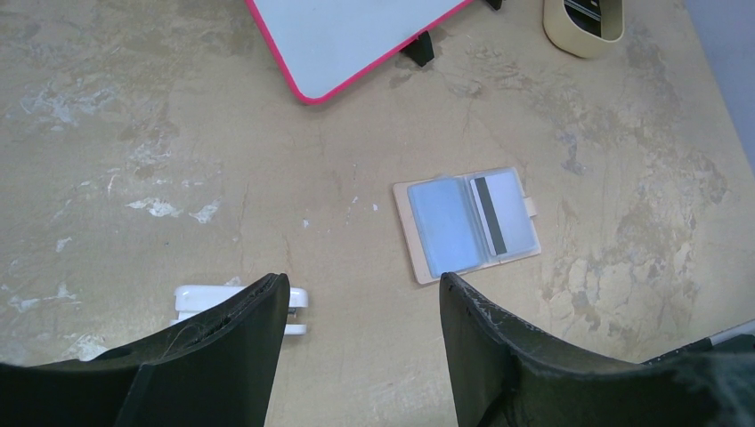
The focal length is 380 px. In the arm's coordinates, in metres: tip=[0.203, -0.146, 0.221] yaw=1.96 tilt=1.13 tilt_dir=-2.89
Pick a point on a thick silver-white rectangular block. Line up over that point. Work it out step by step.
Thick silver-white rectangular block: pixel (198, 298)
Going straight down, the gripper lands at: (309, 306)
Gap right in the image ≈ -0.085 m
Gap up in the image ≈ 0.004 m
Image right, in the arm's axes = (cos(yaw), sin(yaw)) = (cos(1.96), sin(1.96)) = (-0.379, 0.925)
Image up, in the arm's axes = (-sin(yaw), cos(yaw)) = (-0.925, -0.379)
Move = gap right × image right + gap up × image up = -0.085 × (-0.379, 0.925) + 0.004 × (-0.925, -0.379) = (0.029, -0.080) m
Target = tip + move = (0.203, -0.146) + (0.029, -0.080) = (0.232, -0.226) m
Distance to move = √(0.029² + (-0.080)²) = 0.085 m
Lined up already (within 0.02 m)? 0.085 ≥ 0.02, so no
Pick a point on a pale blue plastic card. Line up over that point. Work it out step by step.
Pale blue plastic card: pixel (442, 225)
Going straight down, the gripper lands at: (309, 306)
Gap right in the image ≈ 0.132 m
Gap up in the image ≈ 0.085 m
Image right, in the arm's axes = (cos(yaw), sin(yaw)) = (cos(1.96), sin(1.96)) = (-0.379, 0.925)
Image up, in the arm's axes = (-sin(yaw), cos(yaw)) = (-0.925, -0.379)
Move = gap right × image right + gap up × image up = 0.132 × (-0.379, 0.925) + 0.085 × (-0.925, -0.379) = (-0.129, 0.090) m
Target = tip + move = (0.203, -0.146) + (-0.129, 0.090) = (0.074, -0.056) m
Distance to move = √((-0.129)² + 0.090²) = 0.157 m
Lined up already (within 0.02 m)? 0.157 ≥ 0.02, so no
